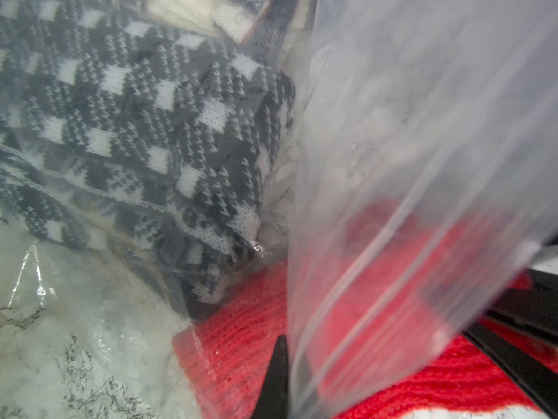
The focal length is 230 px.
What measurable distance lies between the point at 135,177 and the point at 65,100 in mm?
60

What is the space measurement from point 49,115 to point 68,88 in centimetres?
1.9

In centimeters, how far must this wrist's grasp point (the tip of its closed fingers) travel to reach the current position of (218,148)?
9.3

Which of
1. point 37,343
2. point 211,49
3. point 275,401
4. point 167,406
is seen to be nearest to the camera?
point 275,401

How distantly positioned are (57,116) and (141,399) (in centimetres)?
22.1

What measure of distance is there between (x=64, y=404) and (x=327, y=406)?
0.280m

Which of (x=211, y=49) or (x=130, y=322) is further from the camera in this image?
(x=130, y=322)

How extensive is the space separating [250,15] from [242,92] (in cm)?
7.6

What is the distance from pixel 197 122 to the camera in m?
0.125

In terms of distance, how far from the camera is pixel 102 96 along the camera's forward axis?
13.2 centimetres

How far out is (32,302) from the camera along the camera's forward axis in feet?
0.784

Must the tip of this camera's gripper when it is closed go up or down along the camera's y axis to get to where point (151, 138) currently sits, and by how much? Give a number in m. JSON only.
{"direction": "up", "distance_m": 0.088}

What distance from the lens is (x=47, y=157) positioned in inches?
5.64

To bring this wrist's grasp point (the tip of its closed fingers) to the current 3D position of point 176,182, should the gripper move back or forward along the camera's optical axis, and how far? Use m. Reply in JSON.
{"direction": "forward", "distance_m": 0.036}

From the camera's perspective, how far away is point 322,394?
0.346 ft

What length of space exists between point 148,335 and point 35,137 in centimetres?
16.2

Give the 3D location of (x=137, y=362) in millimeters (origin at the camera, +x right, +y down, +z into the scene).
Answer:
(-126, 128, 209)

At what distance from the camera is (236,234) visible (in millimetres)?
140

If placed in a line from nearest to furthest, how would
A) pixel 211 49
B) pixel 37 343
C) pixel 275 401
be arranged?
pixel 275 401 → pixel 211 49 → pixel 37 343

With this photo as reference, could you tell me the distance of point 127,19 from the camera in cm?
13.1

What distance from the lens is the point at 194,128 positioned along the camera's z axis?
125 millimetres

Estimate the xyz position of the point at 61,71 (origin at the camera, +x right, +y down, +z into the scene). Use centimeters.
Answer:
(-12.8, -7.6, 13.8)

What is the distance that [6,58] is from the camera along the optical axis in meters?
0.148

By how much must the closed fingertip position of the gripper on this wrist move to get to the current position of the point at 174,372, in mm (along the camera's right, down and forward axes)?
(-90, 80, 106)

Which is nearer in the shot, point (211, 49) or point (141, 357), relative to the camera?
point (211, 49)

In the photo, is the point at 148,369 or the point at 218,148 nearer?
the point at 218,148

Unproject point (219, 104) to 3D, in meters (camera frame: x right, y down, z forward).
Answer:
(-0.031, -0.052, 0.124)
